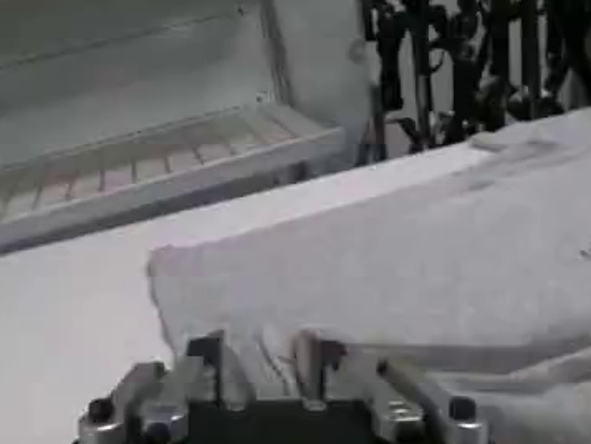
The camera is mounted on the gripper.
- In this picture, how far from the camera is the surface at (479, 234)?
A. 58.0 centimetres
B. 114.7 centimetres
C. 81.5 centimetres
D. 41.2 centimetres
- D
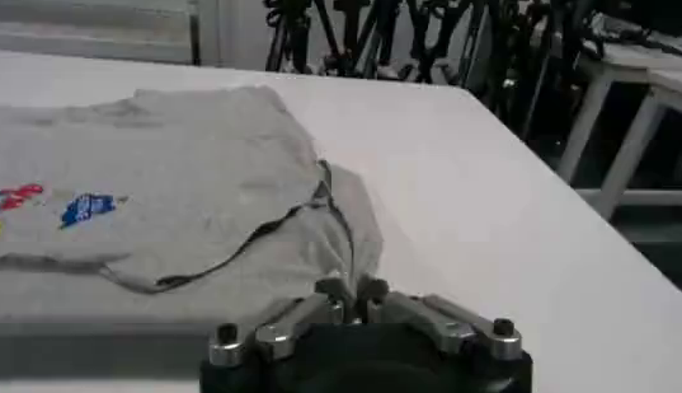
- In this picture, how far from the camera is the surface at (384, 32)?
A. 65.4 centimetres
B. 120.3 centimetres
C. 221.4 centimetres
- B
